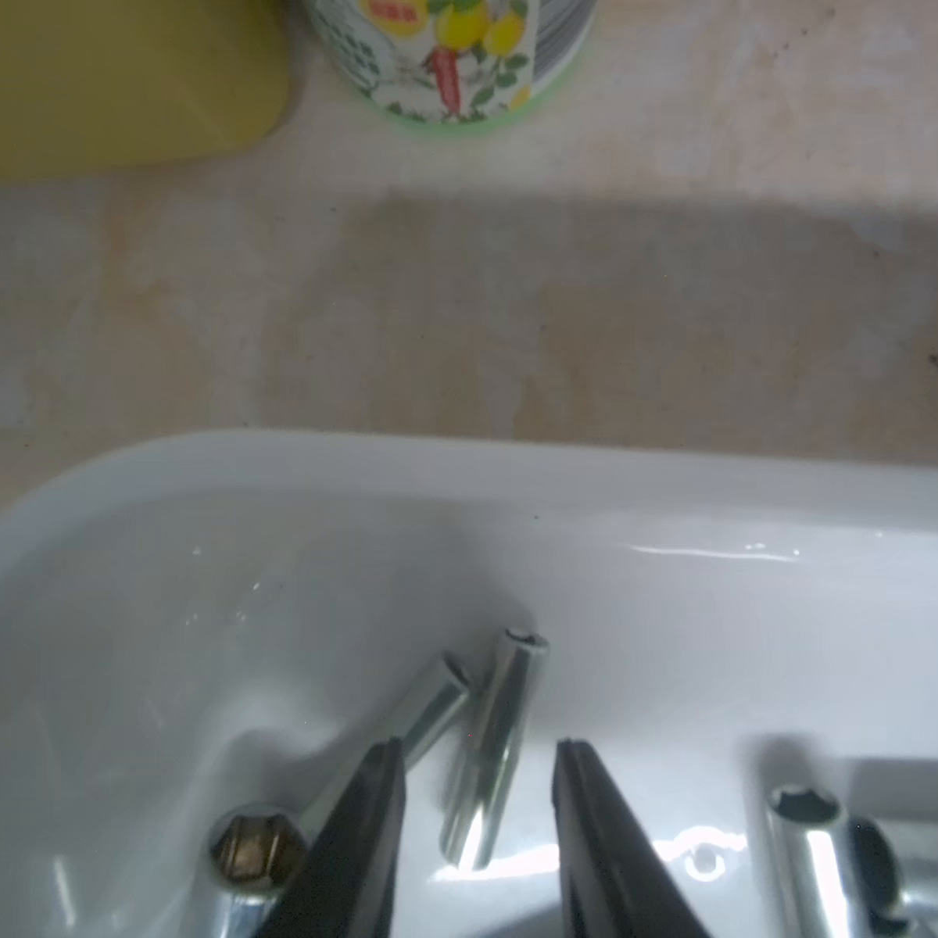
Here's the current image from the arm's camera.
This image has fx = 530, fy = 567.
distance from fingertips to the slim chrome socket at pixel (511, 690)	0.02 meters
